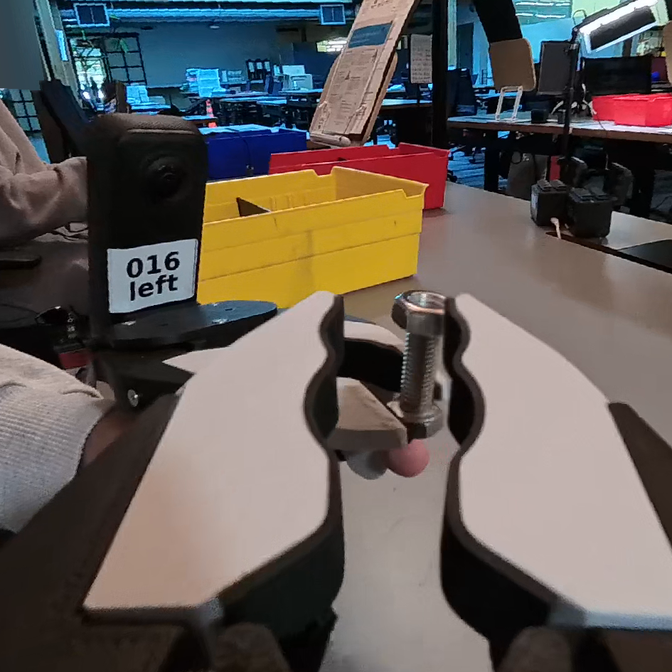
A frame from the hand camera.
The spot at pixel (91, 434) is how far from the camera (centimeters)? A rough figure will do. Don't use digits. twenty-six centimetres
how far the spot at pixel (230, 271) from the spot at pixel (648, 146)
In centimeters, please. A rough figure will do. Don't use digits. two hundred eight centimetres
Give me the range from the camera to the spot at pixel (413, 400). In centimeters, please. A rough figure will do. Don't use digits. sixteen centimetres
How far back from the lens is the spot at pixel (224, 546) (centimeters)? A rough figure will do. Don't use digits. seven centimetres
